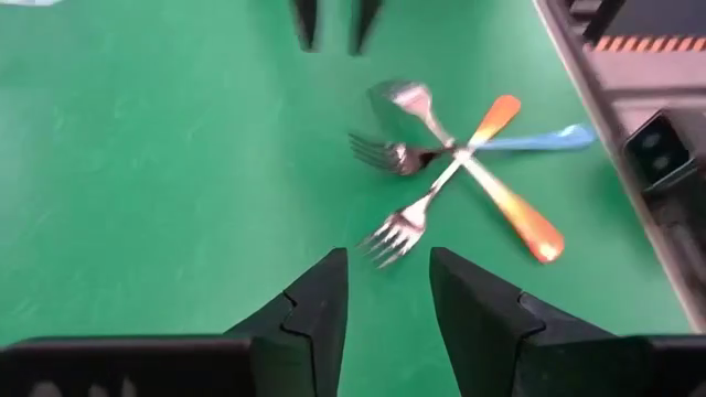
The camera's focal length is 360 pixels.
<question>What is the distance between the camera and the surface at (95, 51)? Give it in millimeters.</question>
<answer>Approximately 350 mm.</answer>
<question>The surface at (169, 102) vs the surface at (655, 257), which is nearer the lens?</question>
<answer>The surface at (655, 257).</answer>
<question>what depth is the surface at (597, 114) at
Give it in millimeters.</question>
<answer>Approximately 307 mm.</answer>
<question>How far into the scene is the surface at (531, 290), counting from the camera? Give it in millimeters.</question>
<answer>Approximately 227 mm.</answer>
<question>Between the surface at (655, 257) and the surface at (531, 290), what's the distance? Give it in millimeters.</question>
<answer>Approximately 94 mm.</answer>
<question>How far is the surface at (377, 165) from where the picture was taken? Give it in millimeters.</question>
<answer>Approximately 277 mm.</answer>
